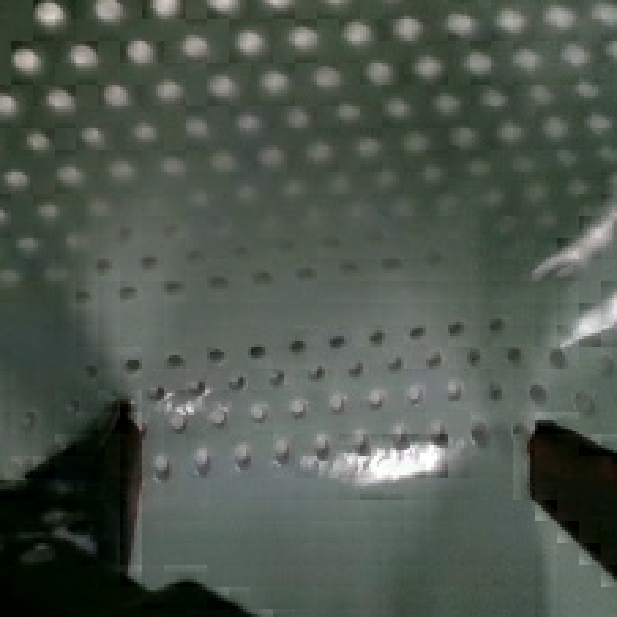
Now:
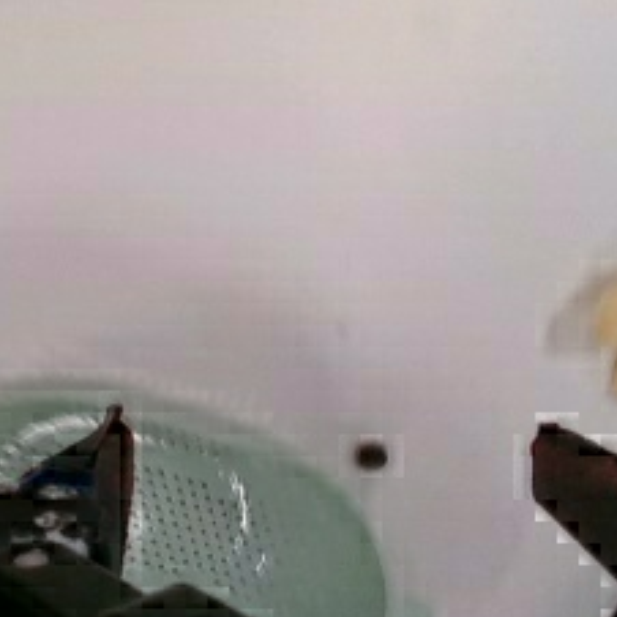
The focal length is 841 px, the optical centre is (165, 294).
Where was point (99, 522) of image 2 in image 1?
on the gripper
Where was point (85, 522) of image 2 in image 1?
on the gripper
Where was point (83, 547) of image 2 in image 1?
on the gripper
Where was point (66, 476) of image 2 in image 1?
on the gripper
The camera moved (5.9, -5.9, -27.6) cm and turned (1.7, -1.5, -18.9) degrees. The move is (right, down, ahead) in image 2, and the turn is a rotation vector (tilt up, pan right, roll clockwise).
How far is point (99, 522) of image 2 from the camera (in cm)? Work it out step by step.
In image 1: it moves with the camera, so can't triangulate
Depth by eye ≈ 11.6 cm
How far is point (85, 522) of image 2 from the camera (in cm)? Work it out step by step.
In image 1: it moves with the camera, so can't triangulate
Depth by eye ≈ 11.4 cm
